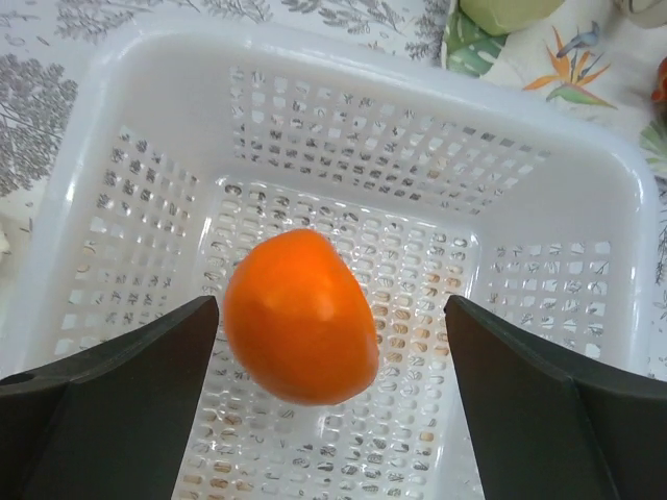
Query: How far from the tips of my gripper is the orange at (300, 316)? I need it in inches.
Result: 1.0 in.
